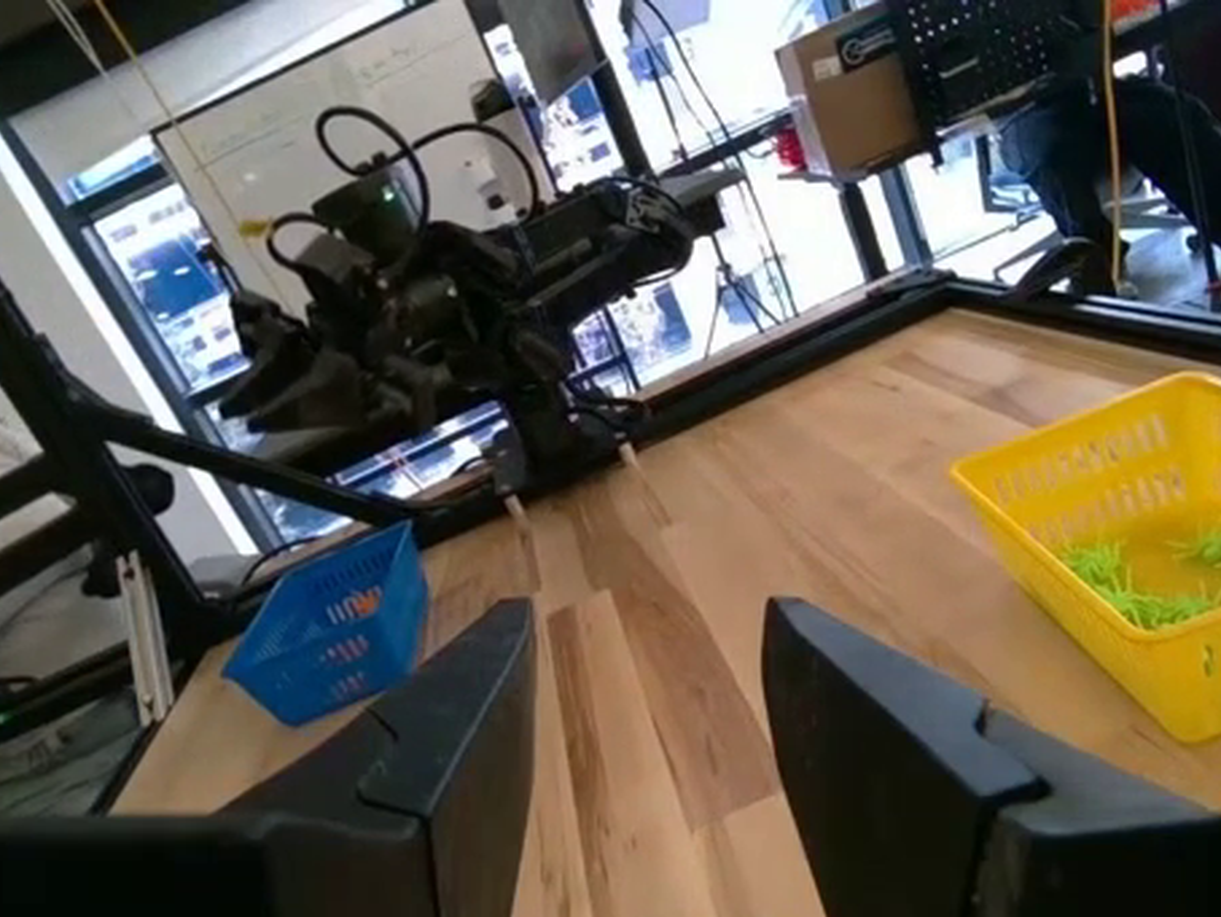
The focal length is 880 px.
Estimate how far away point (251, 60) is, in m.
3.204
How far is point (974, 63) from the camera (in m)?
2.237
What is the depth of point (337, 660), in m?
0.538
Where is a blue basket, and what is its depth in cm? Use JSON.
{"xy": [326, 649], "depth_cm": 53.3}
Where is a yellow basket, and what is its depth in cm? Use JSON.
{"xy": [1198, 455], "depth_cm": 37.3}
